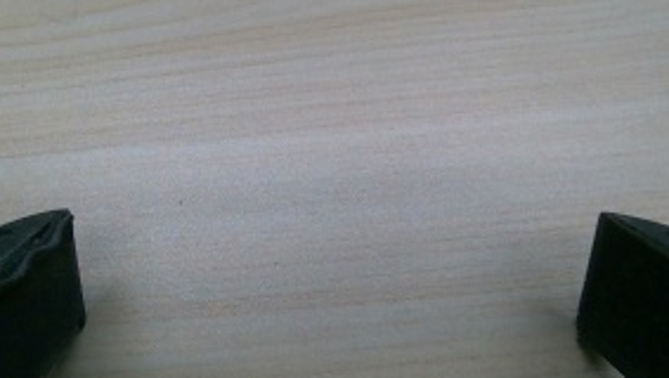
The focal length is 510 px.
The distance between the camera and point <27, 209> comes out to 4.0 inches.
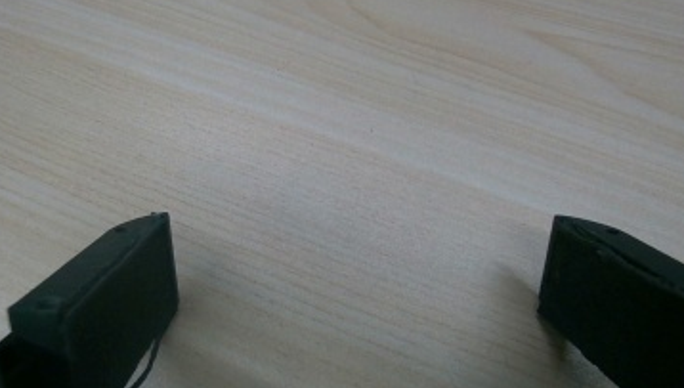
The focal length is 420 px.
The distance between the camera and point <421, 165> comes out to 4.7 inches.
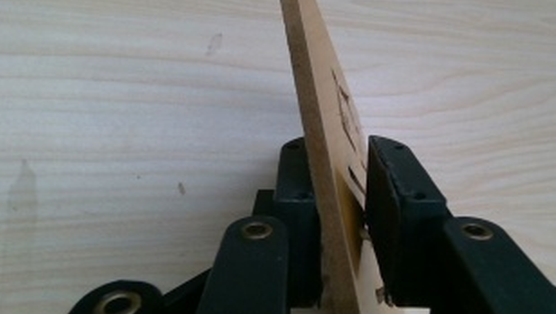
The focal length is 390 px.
The distance between the camera and point <425, 38> comes out to 10.1 inches.
